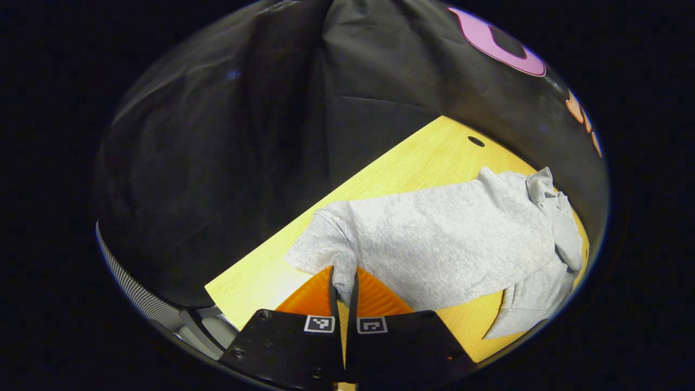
Check: the spot at (458, 146) nearer than 62 centimetres to camera? Yes.
Check: the spot at (351, 135) nearer than 30 centimetres to camera? No.
Check: the spot at (318, 281) nearer than 20 centimetres to camera? Yes.
Check: the spot at (344, 256) nearer than 22 centimetres to camera? Yes.
Check: the spot at (441, 234) nearer than 6.7 centimetres to camera? No.
Check: the spot at (285, 146) nearer than 110 centimetres to camera? Yes.
